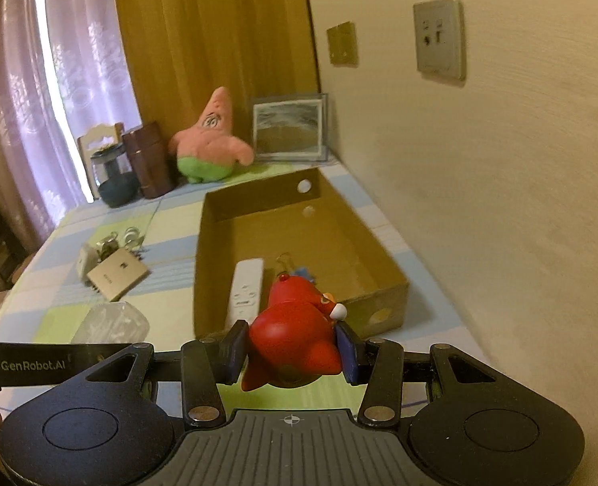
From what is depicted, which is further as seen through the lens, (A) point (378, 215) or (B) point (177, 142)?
(B) point (177, 142)

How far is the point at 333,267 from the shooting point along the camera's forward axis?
1.335 ft

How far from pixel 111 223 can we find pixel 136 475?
0.76m

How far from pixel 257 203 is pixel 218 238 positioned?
0.346 feet

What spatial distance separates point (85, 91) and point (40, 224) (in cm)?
101.8

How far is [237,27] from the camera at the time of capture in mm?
615

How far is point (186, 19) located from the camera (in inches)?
22.51

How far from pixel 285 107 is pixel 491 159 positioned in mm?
590

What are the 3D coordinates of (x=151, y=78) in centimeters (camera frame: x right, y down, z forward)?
(-38.8, -44.5, 64.2)

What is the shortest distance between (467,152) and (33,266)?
2.916 ft

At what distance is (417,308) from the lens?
1.085ft

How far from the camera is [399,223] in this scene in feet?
1.51

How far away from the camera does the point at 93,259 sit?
17.64 inches

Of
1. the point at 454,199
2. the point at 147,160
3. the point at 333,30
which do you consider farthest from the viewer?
the point at 147,160

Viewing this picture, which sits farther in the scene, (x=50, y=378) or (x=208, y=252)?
(x=208, y=252)

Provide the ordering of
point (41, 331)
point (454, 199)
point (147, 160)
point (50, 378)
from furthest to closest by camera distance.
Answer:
point (147, 160)
point (41, 331)
point (454, 199)
point (50, 378)

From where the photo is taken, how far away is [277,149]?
750mm

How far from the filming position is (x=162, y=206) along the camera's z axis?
66.6cm

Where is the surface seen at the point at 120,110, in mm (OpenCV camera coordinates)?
(-991, -756, 1344)

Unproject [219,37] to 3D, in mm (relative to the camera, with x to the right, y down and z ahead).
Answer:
(-200, -535, 623)

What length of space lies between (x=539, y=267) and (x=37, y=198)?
2358mm

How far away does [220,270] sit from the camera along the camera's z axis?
0.42 m

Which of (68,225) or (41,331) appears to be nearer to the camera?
(41,331)
